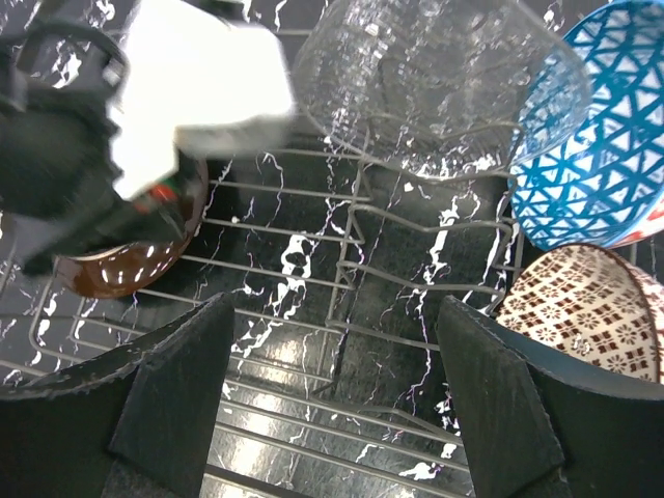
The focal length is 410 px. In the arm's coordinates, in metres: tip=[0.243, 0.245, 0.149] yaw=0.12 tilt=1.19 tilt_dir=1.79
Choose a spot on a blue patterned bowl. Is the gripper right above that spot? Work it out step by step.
Blue patterned bowl: pixel (593, 191)
Where the gripper would land: (382, 340)
Offset right in the image ≈ 0.131 m
Offset up in the image ≈ 0.077 m
Image right, in the arm's axes = (cos(yaw), sin(yaw)) = (cos(0.12), sin(0.12)) = (0.993, 0.120)
Image up, in the arm's axes = (-sin(yaw), cos(yaw)) = (-0.120, 0.993)
Move = offset right × image right + offset up × image up = 0.131 × (0.993, 0.120) + 0.077 × (-0.120, 0.993) = (0.121, 0.092) m
Target = tip + move = (0.243, 0.245) + (0.121, 0.092) = (0.364, 0.337) m
Distance to move = √(0.121² + 0.092²) = 0.152 m
Lined up (within 0.02 m)? 0.152 ≥ 0.02, so no
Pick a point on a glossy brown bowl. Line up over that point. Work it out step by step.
Glossy brown bowl: pixel (109, 274)
Where the gripper would land: (382, 340)
Offset right in the image ≈ -0.189 m
Offset up in the image ≈ 0.048 m
Image right, in the arm's axes = (cos(yaw), sin(yaw)) = (cos(0.12), sin(0.12)) = (0.993, 0.120)
Image up, in the arm's axes = (-sin(yaw), cos(yaw)) = (-0.120, 0.993)
Move = offset right × image right + offset up × image up = -0.189 × (0.993, 0.120) + 0.048 × (-0.120, 0.993) = (-0.193, 0.025) m
Target = tip + move = (0.243, 0.245) + (-0.193, 0.025) = (0.050, 0.270) m
Distance to move = √((-0.193)² + 0.025²) = 0.195 m
Lined up before the move (within 0.02 m)? 0.195 ≥ 0.02, so no
